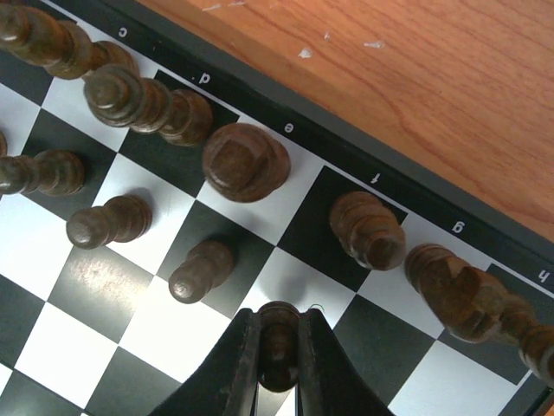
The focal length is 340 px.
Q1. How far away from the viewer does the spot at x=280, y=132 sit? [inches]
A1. 4.3

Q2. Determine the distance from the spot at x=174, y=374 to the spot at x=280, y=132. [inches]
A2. 3.8

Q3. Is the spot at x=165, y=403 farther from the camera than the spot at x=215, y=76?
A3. Nope

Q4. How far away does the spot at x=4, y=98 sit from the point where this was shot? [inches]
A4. 4.6

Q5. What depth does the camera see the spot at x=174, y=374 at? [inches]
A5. 4.9

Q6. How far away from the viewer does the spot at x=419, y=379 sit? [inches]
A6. 4.6

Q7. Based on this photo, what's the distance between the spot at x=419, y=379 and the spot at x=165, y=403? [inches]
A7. 3.9

